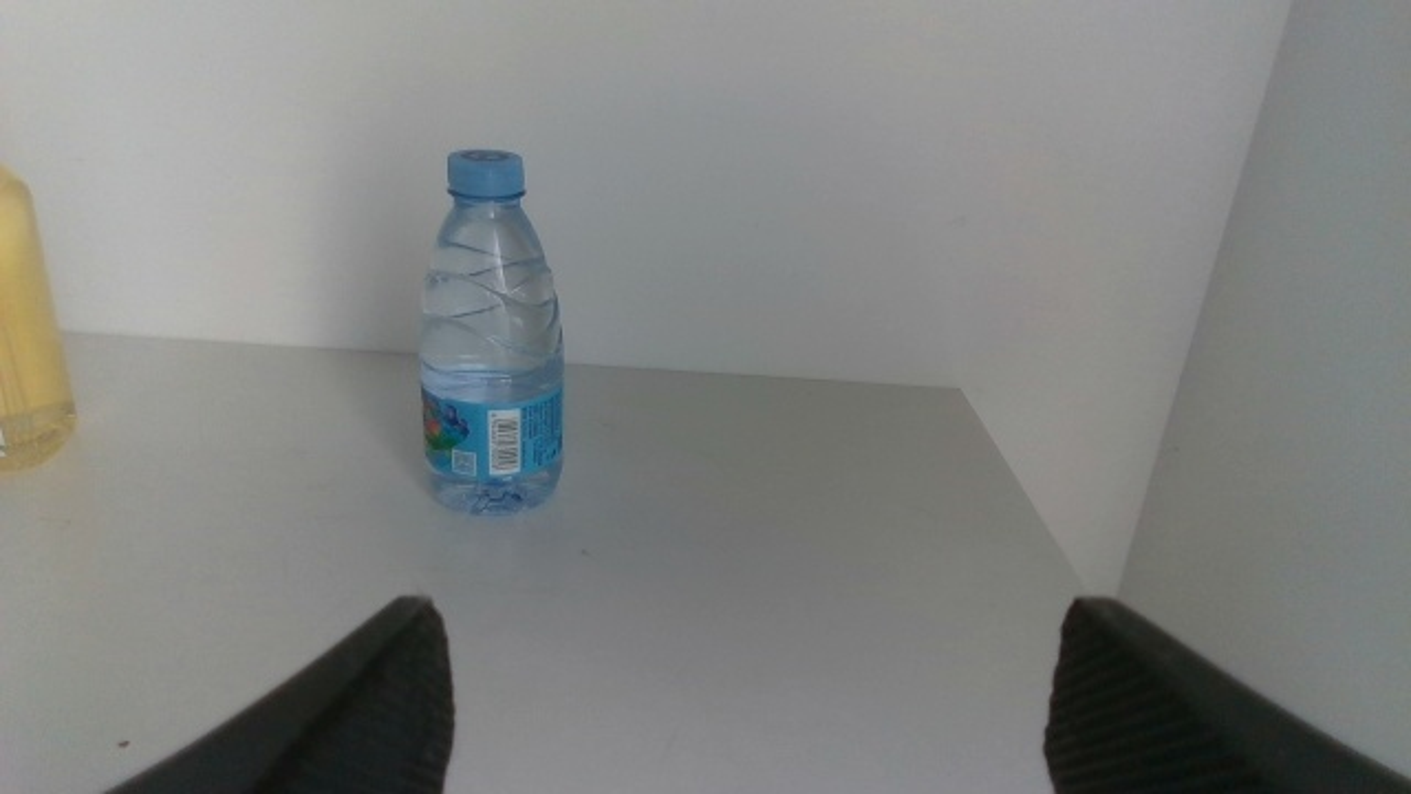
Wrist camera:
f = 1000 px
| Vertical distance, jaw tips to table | 0.185 m |
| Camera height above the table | 0.261 m |
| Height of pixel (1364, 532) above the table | 0.028 m |
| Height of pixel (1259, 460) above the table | 0.020 m |
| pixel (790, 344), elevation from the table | 0.025 m |
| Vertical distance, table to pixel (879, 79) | 0.200 m |
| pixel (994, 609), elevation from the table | 0.000 m |
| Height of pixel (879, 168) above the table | 0.149 m |
